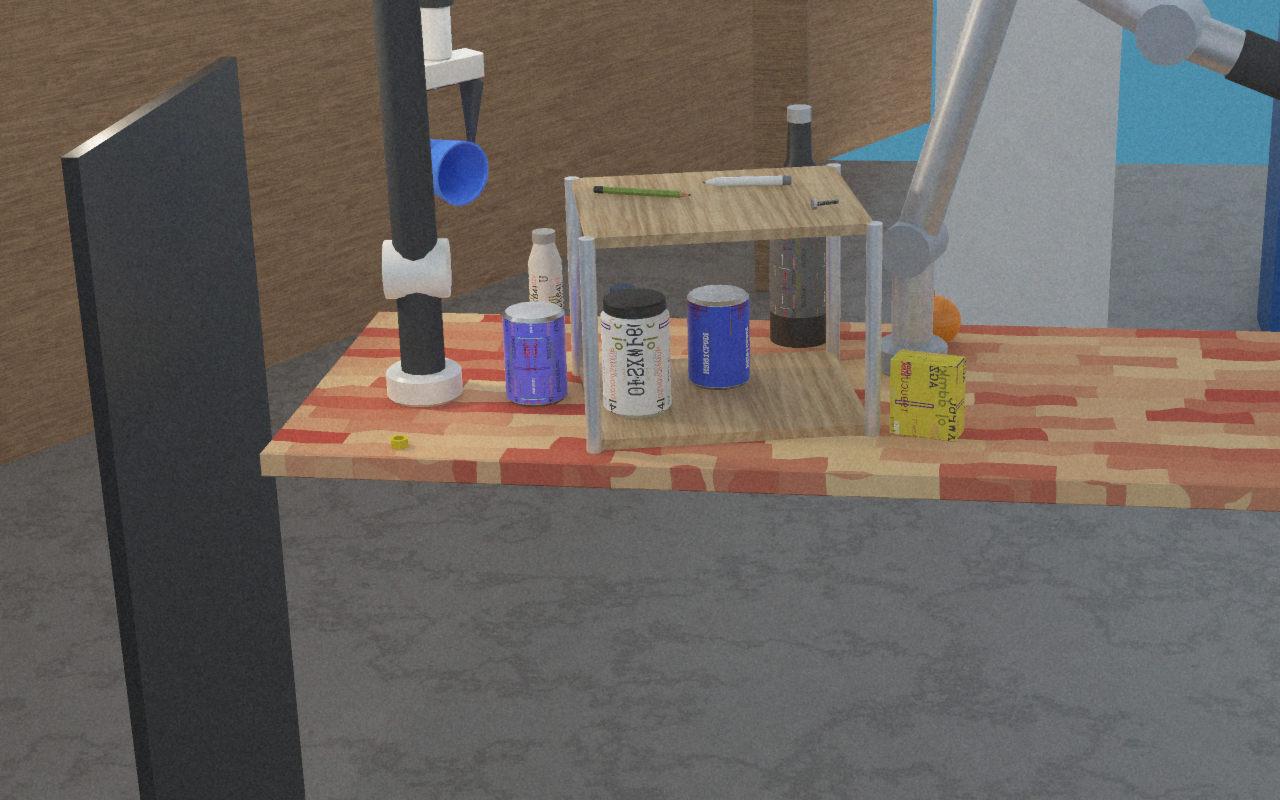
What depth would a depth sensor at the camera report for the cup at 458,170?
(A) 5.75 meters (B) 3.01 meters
B
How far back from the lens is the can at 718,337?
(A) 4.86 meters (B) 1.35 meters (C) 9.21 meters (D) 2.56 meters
D
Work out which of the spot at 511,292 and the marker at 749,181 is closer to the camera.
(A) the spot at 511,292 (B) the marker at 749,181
B
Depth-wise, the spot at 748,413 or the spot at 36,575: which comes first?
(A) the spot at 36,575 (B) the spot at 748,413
B
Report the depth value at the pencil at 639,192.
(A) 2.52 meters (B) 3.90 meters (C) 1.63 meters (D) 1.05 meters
A
